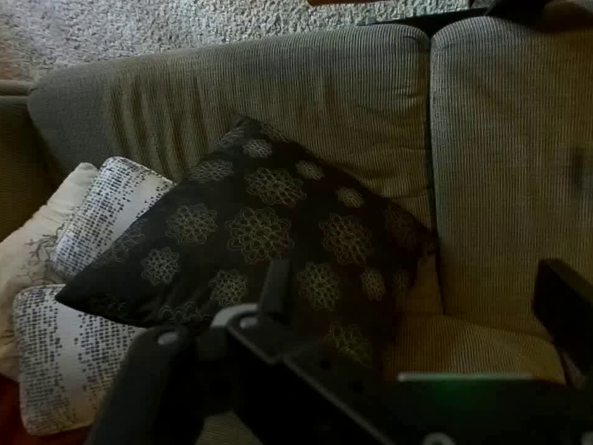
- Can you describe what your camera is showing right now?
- I'm looking at a striped, greyish-brown couch with several cushions on it, including a big dark one with pale floral shapes and some lighter ones at the left. Black parts of a gripper show in the foreground, and a pale, textured carpet is visible behind the couch.
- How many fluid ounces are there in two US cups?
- Two US cups hold 16 US fluid ounces.
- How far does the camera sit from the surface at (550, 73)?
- 0.74 m
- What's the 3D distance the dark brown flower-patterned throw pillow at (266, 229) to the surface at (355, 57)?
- 0.37 m
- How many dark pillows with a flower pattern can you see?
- I can see one dark pillow with a flower pattern.
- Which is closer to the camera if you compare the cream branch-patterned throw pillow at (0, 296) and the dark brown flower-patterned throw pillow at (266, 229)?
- the dark brown flower-patterned throw pillow
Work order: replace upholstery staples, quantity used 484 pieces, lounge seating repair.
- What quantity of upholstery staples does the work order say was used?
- 484 pieces
